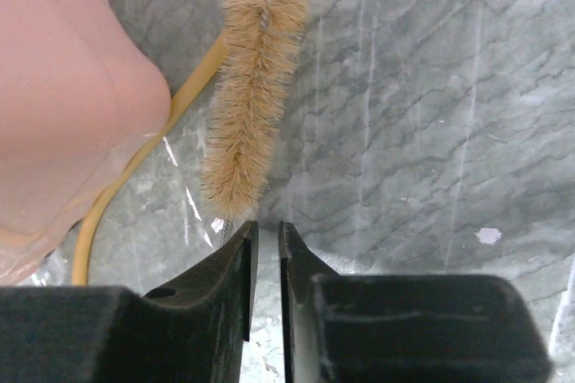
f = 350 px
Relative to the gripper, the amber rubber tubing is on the left.
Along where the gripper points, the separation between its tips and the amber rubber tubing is 5 cm.
